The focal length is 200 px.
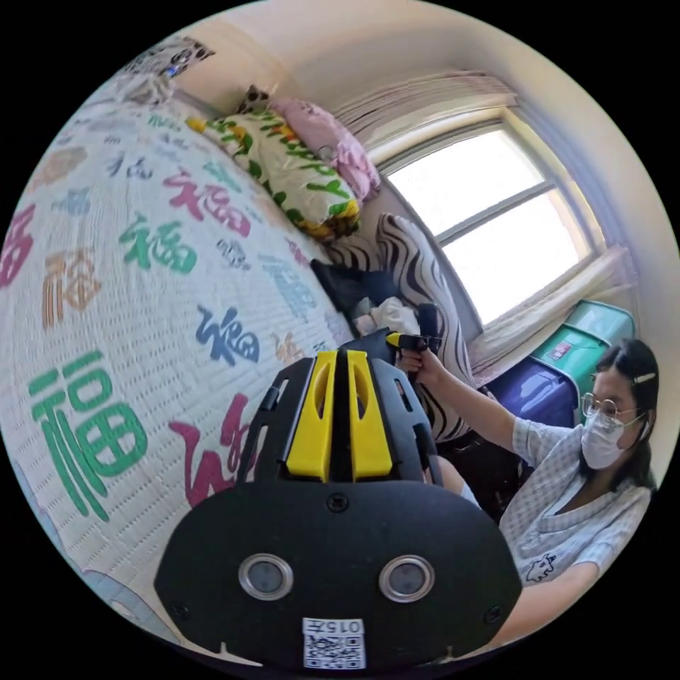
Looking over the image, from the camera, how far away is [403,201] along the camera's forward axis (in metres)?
1.160

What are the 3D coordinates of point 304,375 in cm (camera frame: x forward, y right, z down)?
(10.0, -2.0, 1.4)

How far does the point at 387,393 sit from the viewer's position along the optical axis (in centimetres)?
8.9

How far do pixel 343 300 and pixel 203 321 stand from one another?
1.690ft

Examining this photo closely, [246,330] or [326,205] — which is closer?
[246,330]

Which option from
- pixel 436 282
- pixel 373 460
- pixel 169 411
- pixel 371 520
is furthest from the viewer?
pixel 436 282

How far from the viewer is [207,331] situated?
8.50 inches

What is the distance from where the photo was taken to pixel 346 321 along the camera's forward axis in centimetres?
70.6

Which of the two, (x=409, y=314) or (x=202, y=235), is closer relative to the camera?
(x=202, y=235)

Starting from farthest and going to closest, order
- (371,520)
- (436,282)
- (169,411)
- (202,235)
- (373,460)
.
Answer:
(436,282) > (202,235) > (169,411) > (373,460) > (371,520)

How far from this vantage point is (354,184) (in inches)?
35.84

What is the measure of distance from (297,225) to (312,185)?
0.670 feet

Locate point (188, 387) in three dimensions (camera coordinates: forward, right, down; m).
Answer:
(0.167, -0.161, 0.040)

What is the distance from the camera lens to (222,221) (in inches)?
13.02

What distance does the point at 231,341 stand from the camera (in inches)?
9.57

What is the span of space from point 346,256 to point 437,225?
98.1 cm

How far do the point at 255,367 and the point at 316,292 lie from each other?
15.54 inches

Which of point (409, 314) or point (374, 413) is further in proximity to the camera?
point (409, 314)

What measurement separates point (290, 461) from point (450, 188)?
205.2 cm

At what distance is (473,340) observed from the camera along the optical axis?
4.223 ft

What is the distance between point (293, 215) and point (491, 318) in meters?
1.591

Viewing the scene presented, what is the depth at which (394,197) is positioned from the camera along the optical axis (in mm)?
1171

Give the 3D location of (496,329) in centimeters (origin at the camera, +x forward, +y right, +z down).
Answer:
(119.1, 109.3, -12.9)
